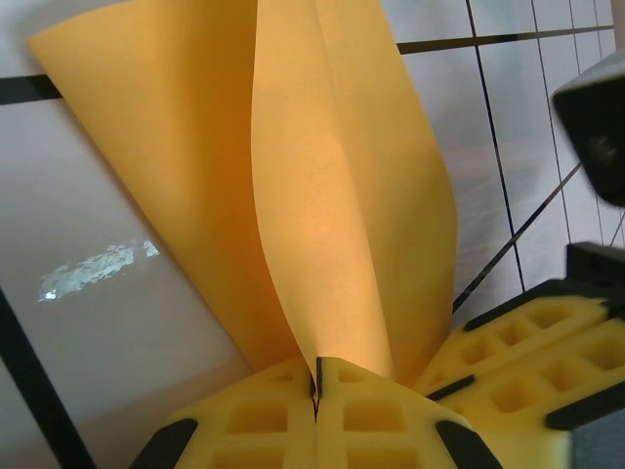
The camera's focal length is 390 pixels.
am i left of the paper at (264, 129)
No.
vertical offset, wrist-cam image, gripper line to the paper at (264, 129)
Up by 5.6 cm.
Range to the paper at (264, 129)?
8.5 cm.
